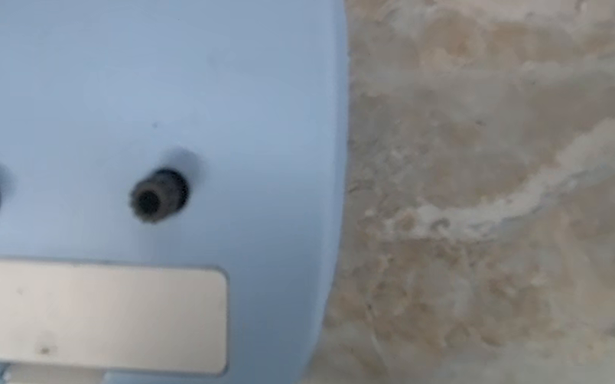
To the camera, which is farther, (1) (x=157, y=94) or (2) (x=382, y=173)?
(2) (x=382, y=173)

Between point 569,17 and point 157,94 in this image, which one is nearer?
point 157,94

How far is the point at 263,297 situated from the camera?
8.2 cm

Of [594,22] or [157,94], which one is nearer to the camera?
[157,94]

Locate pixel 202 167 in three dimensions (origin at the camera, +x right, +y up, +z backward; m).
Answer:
(-0.016, 0.004, -0.077)

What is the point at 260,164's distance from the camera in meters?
0.08

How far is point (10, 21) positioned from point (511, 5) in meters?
0.09

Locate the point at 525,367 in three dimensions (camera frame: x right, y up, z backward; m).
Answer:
(0.050, -0.038, -0.126)

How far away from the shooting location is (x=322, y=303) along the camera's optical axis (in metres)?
0.08

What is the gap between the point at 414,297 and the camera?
0.12 meters

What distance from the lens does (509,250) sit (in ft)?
0.39

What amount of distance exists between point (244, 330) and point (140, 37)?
0.04 metres

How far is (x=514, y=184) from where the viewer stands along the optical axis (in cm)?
11.6

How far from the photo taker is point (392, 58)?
0.359 ft

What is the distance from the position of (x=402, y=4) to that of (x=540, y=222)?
54mm

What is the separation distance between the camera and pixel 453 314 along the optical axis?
0.402ft

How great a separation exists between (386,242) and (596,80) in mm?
54

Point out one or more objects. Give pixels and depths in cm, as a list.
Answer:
- alarm (46, 63): 7.2 cm
- white cover (46, 314): 8.1 cm
